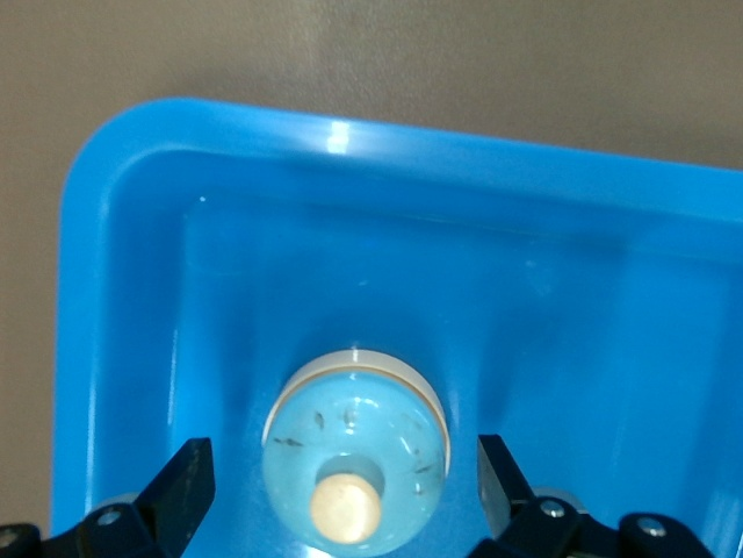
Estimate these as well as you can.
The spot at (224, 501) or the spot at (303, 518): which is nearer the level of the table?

The spot at (224, 501)

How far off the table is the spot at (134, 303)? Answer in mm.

21 millimetres

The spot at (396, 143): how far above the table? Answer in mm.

30 millimetres

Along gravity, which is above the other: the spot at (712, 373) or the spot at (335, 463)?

The spot at (335, 463)

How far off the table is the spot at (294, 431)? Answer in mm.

34 millimetres

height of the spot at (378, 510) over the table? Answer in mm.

46 millimetres

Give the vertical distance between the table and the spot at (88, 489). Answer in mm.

33 millimetres

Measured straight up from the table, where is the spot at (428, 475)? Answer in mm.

35 millimetres

